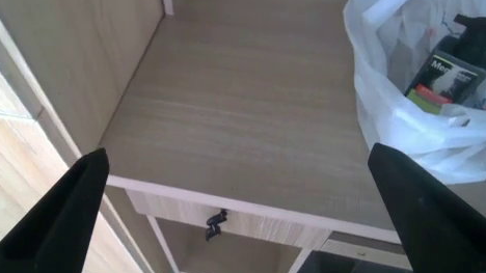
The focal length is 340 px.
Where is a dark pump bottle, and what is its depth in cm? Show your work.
Location: (460, 62)
Edge pixels: (434, 48), (482, 80)
Apparent size = √((482 - 434)² + (80 - 48)²) = 58 px
Actual size ≈ 5.6 cm
Distance from the camera = focal length · actual size / apparent size = 340 · 5.6 / 58 = 32.8 cm
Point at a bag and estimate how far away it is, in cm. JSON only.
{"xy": [400, 11], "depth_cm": 48.5}
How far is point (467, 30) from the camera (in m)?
0.333
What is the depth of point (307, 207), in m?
0.372
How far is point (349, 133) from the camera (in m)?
0.414
